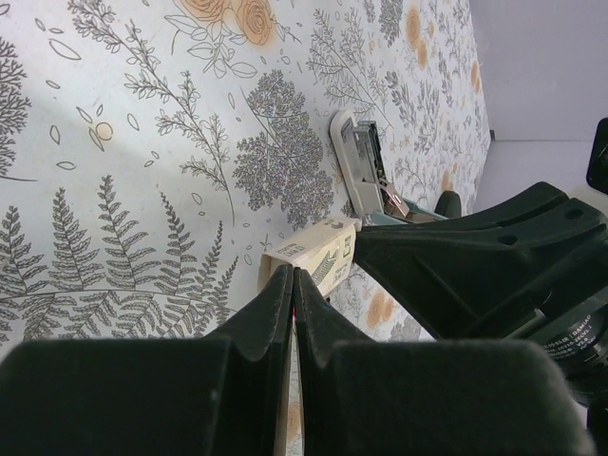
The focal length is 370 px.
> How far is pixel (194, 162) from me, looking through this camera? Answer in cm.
19.8
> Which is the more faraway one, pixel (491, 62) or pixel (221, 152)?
pixel (491, 62)
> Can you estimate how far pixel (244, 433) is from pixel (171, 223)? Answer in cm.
16.2
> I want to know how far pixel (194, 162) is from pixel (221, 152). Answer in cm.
2.0
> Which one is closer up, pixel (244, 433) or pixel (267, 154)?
pixel (244, 433)
